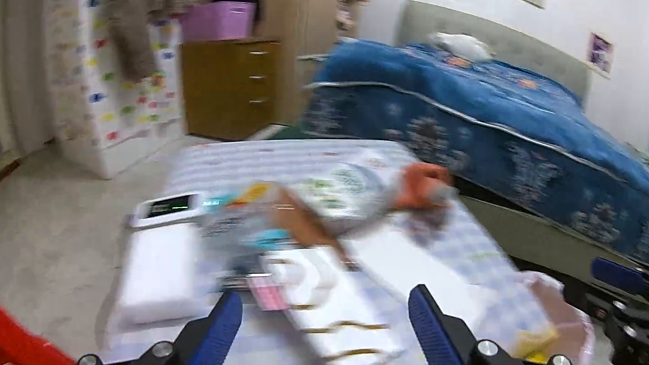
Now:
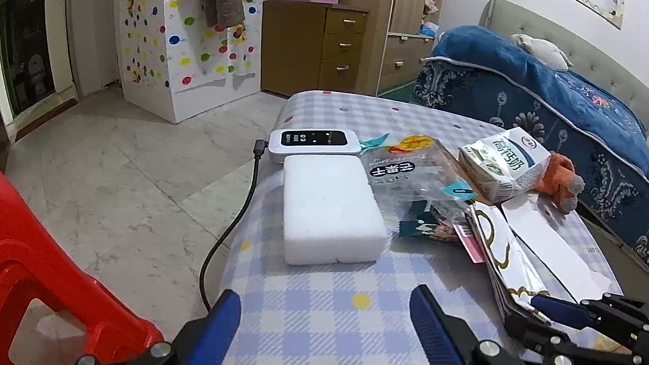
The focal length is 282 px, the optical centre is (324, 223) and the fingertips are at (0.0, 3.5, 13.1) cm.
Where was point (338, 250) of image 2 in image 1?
[161, 311]
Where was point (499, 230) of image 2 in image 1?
[312, 271]
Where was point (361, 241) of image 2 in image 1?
[172, 302]
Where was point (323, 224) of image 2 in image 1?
[151, 291]
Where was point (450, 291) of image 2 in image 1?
[258, 338]
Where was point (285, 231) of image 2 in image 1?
[122, 300]
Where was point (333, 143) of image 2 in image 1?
[180, 209]
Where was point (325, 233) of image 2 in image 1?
[151, 298]
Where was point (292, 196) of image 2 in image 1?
[133, 269]
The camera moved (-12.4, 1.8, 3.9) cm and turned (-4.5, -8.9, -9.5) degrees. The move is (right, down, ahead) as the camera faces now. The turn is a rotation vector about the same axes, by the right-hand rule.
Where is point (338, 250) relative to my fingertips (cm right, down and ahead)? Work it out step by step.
Same point in image 1: (161, 311)
Lens distortion: too large to triangulate
Estimated depth ≈ 18.6 cm
Right of the camera = (x − centre x) × depth ÷ focal length = (338 − 324) × 18.6 ÷ 282 = 0.9 cm
Down from the camera = (y − centre y) × depth ÷ focal length = (250 − 223) × 18.6 ÷ 282 = 1.8 cm
From the fingertips = (right, down, depth) − fingertips = (0.9, 1.8, 18.6) − (0.0, 3.5, 13.1) = (0.9, -1.7, 5.5) cm
Between the fingers? no
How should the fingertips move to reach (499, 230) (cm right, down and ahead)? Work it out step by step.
Same point in image 1: (312, 271)
Lens distortion: too large to triangulate
Estimated depth ≈ 19.1 cm
Right of the camera ≈ 13.8 cm
Down from the camera ≈ 0.5 cm
From the fingertips = (right, down, depth) − fingertips = (13.8, 0.5, 19.1) − (0.0, 3.5, 13.1) = (13.8, -3.0, 6.0) cm
Between the fingers? no
